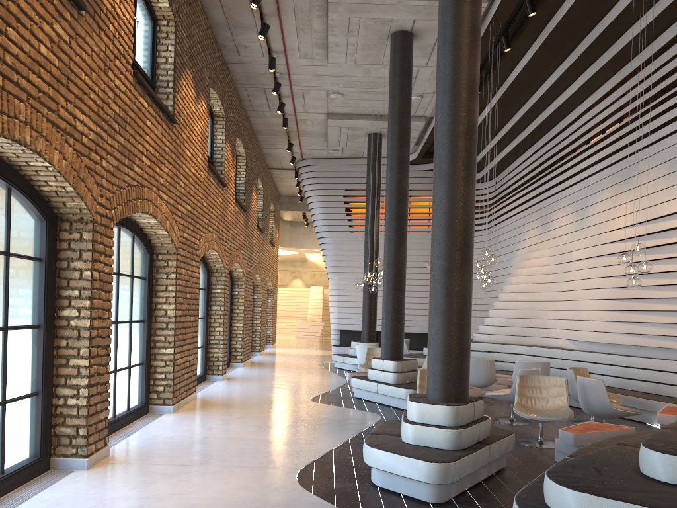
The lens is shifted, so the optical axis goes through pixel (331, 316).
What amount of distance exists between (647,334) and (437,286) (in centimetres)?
533

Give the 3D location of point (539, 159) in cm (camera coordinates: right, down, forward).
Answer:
(469, -357, 1317)

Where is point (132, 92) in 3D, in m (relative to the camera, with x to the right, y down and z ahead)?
(-2.05, -2.31, 6.01)

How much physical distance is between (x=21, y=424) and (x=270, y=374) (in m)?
8.47

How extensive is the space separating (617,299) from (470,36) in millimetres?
5852

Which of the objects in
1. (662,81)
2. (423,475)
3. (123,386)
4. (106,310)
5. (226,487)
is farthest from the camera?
(662,81)

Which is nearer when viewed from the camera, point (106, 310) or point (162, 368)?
point (106, 310)

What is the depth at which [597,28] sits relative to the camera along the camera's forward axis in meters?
8.49

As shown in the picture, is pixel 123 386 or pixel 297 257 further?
pixel 297 257

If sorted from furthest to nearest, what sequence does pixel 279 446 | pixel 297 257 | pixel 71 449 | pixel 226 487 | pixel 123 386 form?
pixel 297 257
pixel 123 386
pixel 279 446
pixel 71 449
pixel 226 487

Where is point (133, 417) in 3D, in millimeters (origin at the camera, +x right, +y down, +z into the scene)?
(-2493, 1259, 7346)

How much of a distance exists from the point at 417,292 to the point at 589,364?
8.11 metres

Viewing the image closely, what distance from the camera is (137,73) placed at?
19.7ft

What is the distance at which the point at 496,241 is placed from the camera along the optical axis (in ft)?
51.1

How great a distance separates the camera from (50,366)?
5.08m

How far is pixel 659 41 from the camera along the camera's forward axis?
317 inches

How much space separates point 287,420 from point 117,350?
2350 mm

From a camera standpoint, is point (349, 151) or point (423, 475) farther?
point (349, 151)

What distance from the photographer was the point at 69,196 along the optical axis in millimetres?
4817

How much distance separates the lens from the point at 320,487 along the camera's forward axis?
4839 millimetres

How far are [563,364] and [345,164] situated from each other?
32.4 feet

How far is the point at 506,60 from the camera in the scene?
33.5 ft

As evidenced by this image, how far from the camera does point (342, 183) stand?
17.9 meters
